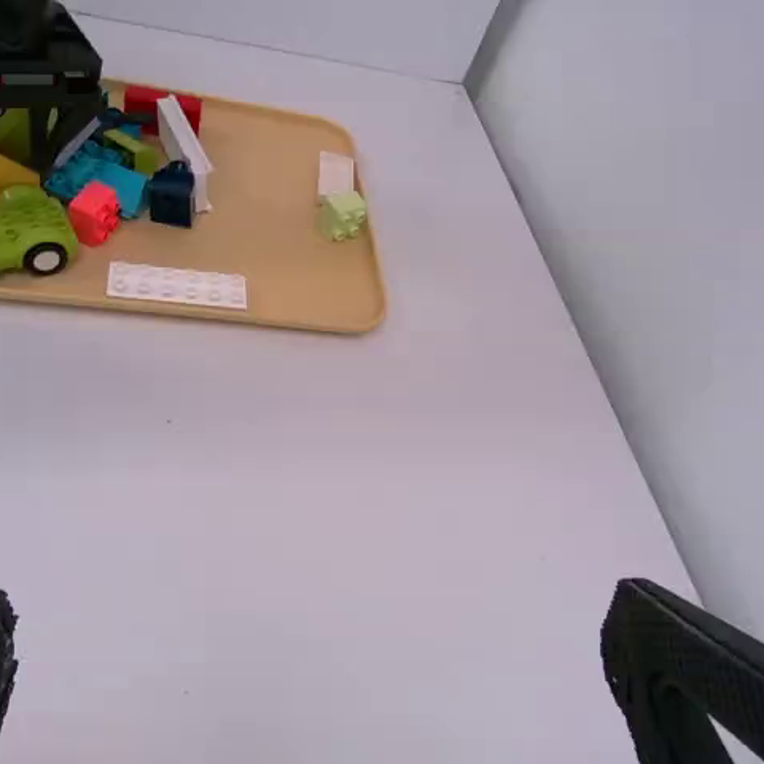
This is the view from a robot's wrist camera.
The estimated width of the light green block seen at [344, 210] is 3.8 cm.
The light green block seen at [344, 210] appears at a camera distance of 50.0 cm.
